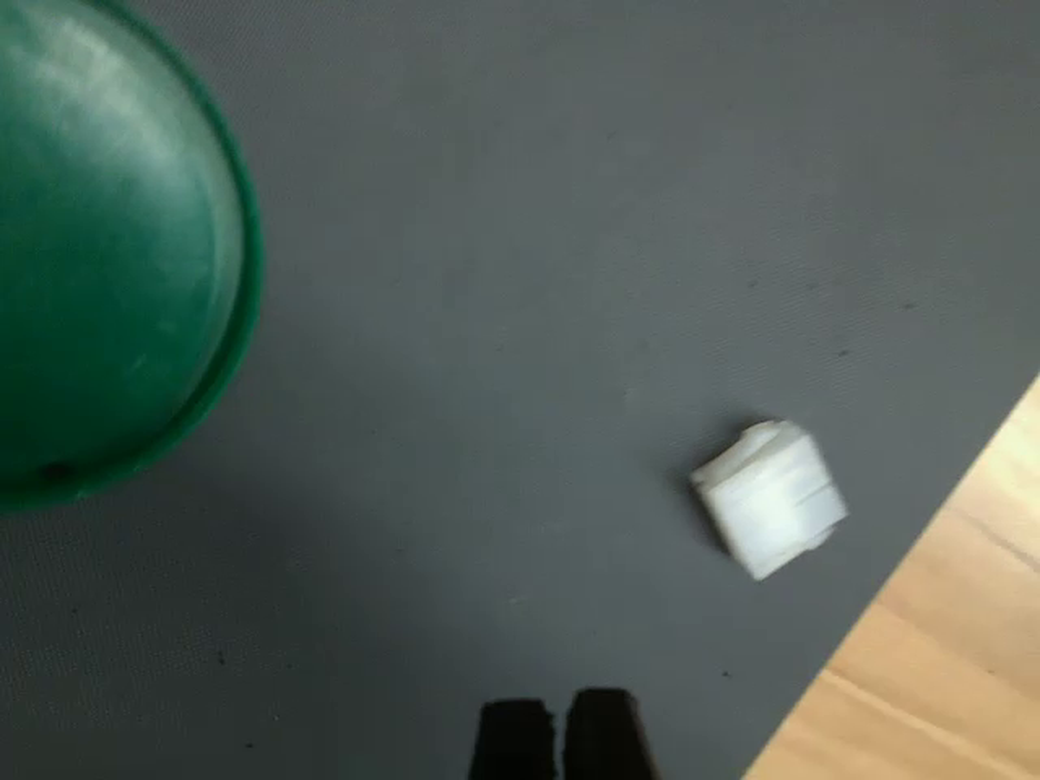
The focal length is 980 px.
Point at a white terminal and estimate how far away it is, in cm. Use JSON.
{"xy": [771, 496], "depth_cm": 20.7}
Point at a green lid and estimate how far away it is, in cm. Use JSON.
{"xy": [101, 259], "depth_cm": 16.7}
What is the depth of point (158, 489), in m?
0.184
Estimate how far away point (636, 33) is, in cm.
18.6
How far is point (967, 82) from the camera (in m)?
0.208
